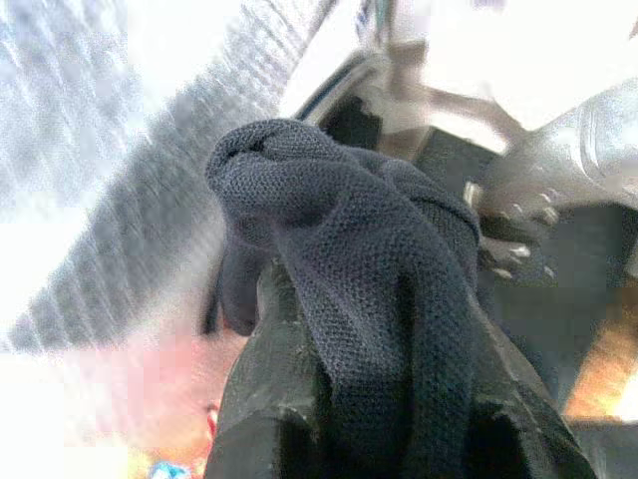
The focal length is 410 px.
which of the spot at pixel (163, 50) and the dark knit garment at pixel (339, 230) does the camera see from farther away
the spot at pixel (163, 50)
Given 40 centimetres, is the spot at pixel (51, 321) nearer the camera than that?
yes
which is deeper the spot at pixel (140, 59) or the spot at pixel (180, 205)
the spot at pixel (180, 205)
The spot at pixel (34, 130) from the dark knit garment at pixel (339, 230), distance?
10.8 centimetres
